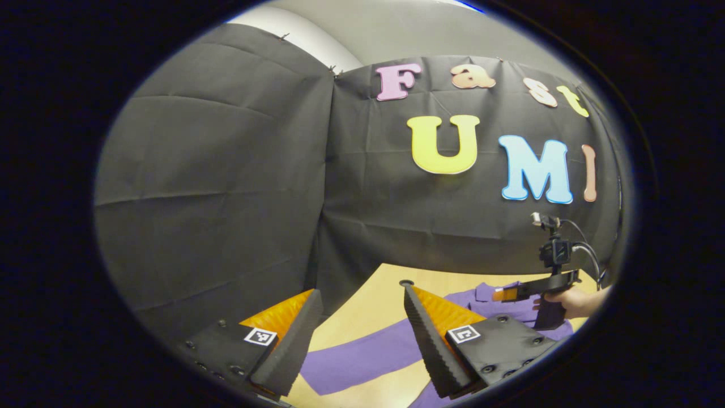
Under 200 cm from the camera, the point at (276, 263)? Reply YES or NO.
YES

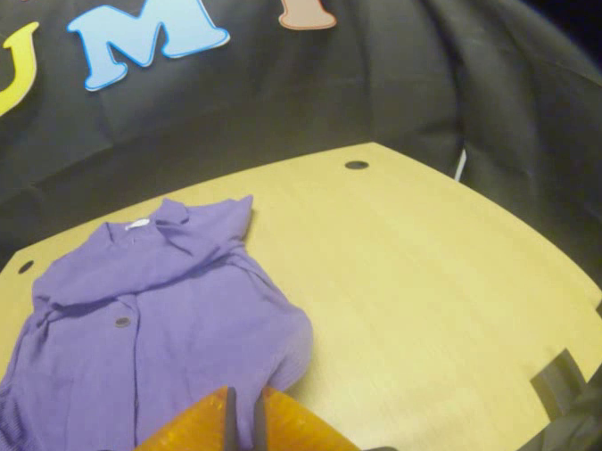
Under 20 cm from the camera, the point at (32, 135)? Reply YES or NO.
NO

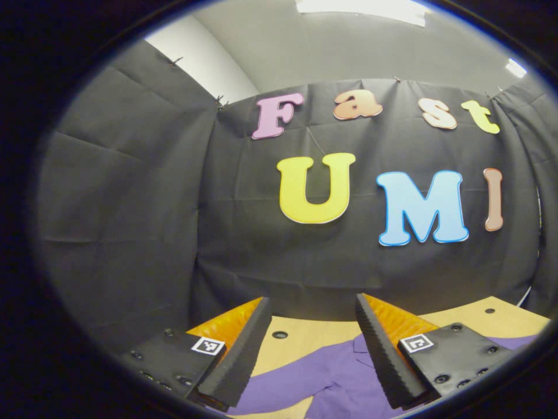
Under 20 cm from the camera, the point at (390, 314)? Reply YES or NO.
YES

